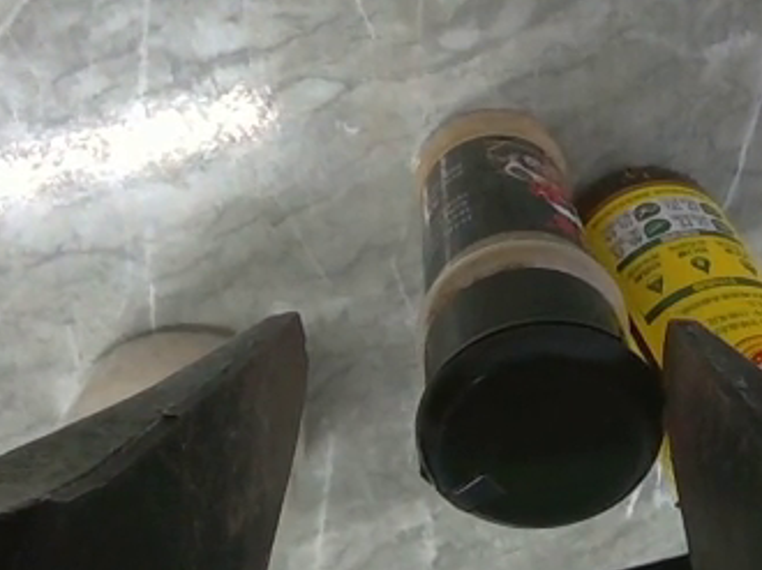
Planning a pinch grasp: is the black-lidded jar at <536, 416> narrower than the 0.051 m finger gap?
yep

